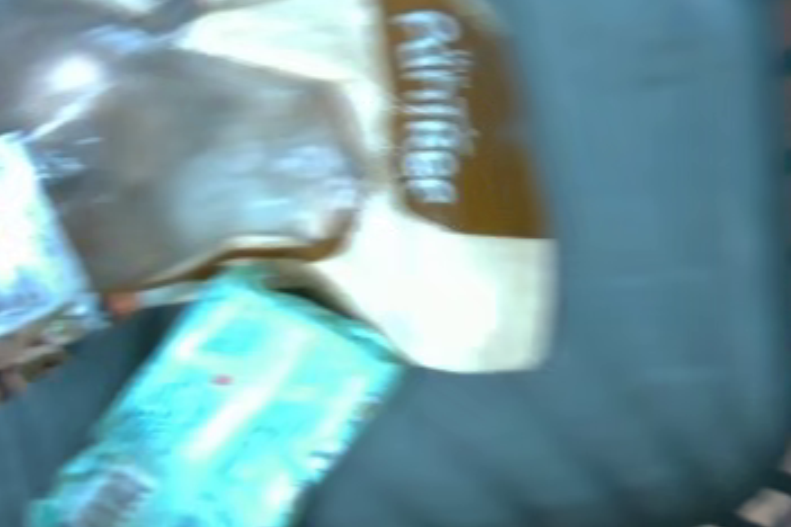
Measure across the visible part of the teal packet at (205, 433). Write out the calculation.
Actual span ≈ 6.4 cm
Edges: (129, 386), (303, 495)
Span in the image = sqrt((303 - 129)^2 + (495 - 386)^2) = 205 px
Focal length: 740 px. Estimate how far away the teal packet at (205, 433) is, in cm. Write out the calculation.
Depth = focal length * actual span / span in the image = 740 * 6.4 / 205 = 23.1 cm
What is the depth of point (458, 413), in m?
0.277
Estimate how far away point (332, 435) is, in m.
0.238
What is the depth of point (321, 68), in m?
0.196
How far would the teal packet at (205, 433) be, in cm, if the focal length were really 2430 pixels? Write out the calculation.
Depth = focal length * actual span / span in the image = 2430 * 6.4 / 205 = 75.9 cm
